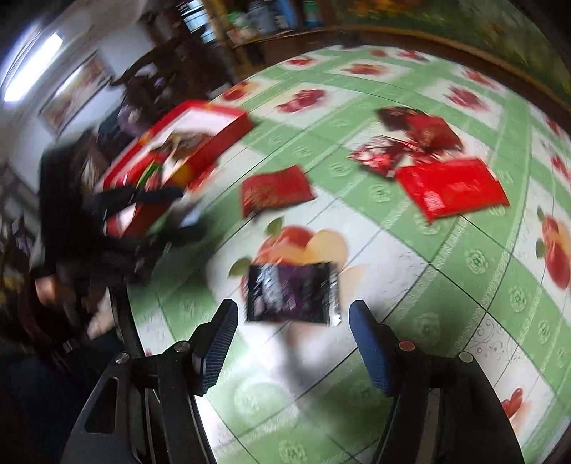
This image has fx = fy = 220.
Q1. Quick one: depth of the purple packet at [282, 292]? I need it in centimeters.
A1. 15.3 cm.

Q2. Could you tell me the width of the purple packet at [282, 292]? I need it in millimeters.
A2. 38 mm.

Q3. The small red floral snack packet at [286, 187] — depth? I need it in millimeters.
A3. 194 mm.

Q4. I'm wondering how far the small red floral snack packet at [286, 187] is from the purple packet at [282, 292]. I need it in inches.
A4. 3.7 in.

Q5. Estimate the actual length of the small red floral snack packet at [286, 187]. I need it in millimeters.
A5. 64 mm.

